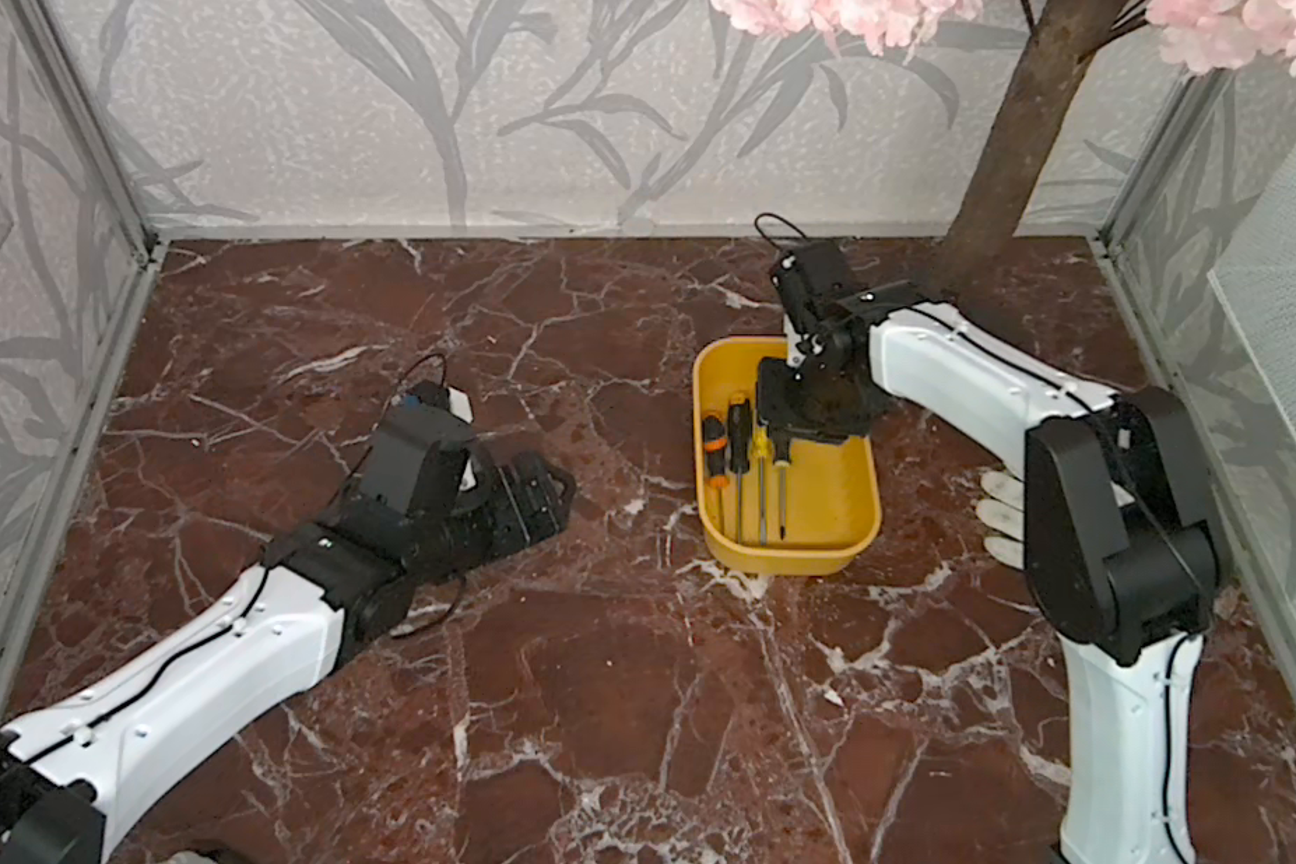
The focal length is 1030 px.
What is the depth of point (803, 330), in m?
0.872
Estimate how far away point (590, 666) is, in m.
0.901
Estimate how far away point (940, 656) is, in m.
0.905
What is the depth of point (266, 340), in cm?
113.5
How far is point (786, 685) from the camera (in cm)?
88.9
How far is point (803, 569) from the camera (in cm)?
95.4
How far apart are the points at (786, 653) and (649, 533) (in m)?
0.164
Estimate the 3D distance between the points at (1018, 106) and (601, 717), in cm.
64.3
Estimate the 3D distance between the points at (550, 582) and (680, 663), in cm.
13.9
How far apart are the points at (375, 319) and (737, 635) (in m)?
0.521
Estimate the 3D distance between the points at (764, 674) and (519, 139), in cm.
63.0
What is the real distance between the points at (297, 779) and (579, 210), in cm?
69.3
